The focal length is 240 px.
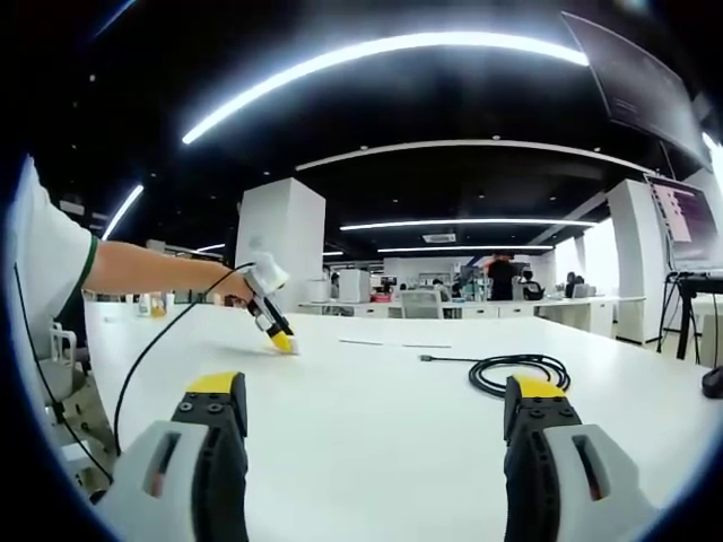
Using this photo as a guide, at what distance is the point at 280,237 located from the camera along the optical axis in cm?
313.5

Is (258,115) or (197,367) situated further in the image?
(258,115)

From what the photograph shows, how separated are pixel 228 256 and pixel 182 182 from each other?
1667mm

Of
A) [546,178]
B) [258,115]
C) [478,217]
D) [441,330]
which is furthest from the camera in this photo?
[478,217]

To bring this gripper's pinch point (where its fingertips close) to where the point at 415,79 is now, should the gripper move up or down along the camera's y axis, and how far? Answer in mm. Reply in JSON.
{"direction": "up", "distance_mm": 1921}

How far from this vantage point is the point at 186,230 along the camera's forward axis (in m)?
4.714

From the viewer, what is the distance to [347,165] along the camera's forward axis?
10.496 feet

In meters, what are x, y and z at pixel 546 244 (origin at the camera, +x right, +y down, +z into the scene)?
(4.474, -0.834, 5.037)

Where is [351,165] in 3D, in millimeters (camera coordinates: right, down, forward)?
(-325, -1608, 3197)

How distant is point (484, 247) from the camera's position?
529.4 cm

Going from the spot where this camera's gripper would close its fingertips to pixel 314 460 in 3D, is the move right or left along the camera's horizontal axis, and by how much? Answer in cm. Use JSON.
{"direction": "left", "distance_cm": 5.8}

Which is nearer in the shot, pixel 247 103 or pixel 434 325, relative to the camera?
pixel 434 325

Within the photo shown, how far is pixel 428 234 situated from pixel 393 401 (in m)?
5.166

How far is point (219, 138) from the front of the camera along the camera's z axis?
2.210 metres

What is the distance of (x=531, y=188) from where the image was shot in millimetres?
3273

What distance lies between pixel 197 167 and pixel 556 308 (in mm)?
5559

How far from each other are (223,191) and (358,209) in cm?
268.9

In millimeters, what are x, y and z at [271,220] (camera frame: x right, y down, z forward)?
(-1505, -817, 3219)

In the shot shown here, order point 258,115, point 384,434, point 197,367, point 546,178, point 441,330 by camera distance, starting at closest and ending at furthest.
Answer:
point 384,434
point 197,367
point 441,330
point 258,115
point 546,178

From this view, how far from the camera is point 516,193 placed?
140.30 inches

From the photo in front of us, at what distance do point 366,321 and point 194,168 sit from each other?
369.0 centimetres

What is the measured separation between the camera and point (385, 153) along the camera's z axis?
2.915 metres

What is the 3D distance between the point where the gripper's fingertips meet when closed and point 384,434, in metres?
0.110

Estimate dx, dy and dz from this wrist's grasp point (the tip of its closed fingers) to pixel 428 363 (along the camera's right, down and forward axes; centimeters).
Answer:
(9.2, 10.9, 29.9)

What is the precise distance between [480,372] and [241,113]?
3028mm

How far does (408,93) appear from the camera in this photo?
1864mm
